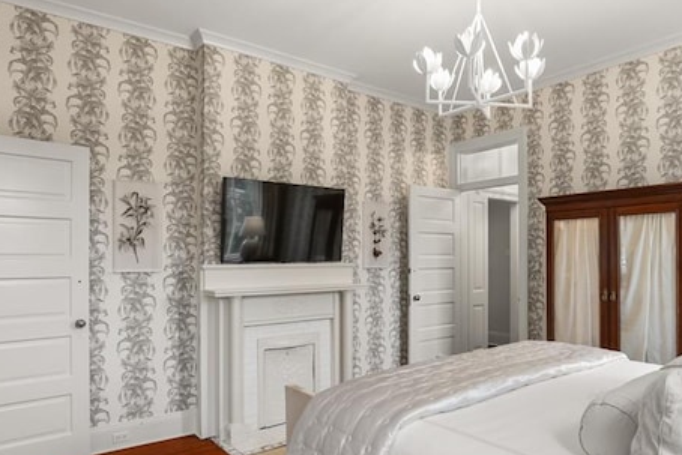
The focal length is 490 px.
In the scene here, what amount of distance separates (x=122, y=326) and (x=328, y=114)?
2.38m

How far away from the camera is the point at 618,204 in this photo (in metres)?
3.34

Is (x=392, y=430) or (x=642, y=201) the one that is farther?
(x=642, y=201)

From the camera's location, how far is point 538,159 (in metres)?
4.38

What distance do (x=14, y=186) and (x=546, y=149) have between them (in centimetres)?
400

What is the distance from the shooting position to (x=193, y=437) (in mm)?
3523

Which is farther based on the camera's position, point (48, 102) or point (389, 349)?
point (389, 349)

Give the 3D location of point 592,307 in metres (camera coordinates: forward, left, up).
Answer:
(3.46, -1.85, -0.58)

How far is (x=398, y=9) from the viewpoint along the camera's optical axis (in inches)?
129

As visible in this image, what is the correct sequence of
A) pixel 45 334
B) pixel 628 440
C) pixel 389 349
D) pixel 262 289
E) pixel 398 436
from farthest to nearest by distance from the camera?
pixel 389 349 → pixel 262 289 → pixel 45 334 → pixel 398 436 → pixel 628 440

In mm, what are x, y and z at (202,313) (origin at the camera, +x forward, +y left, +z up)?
(3569, 1003, -628)

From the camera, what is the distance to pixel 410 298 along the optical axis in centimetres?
464

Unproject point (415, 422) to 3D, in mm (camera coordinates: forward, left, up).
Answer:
(1544, -244, -638)

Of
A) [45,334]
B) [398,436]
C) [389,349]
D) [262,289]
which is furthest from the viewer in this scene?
[389,349]

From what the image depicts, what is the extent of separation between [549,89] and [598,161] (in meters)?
0.83

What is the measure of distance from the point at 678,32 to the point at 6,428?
5080 millimetres

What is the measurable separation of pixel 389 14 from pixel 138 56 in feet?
5.78

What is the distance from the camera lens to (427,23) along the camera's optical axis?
3432mm

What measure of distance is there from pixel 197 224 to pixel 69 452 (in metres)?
1.69

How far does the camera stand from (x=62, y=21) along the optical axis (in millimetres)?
3347

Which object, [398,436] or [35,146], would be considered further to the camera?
[35,146]

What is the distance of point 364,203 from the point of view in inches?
181

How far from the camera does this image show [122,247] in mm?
3396
